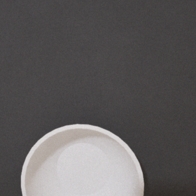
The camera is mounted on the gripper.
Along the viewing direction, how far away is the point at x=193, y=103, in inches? From the viewpoint of this photo, the point at x=193, y=103 is 6.9 in away.
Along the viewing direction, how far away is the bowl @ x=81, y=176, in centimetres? From the lens, the bowl @ x=81, y=176 is about 17.3 cm away.
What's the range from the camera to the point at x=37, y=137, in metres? Measured from the camera, the point at x=37, y=137 is 0.175 m away.
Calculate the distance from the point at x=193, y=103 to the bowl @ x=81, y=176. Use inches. The real-world distance between the point at x=193, y=103 and the bowl @ x=81, y=176 is approximately 4.6 in.
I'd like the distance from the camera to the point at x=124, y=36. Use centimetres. In camera coordinates, the point at x=124, y=36 has a depth of 17.3 cm.
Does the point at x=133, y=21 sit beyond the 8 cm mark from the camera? Yes
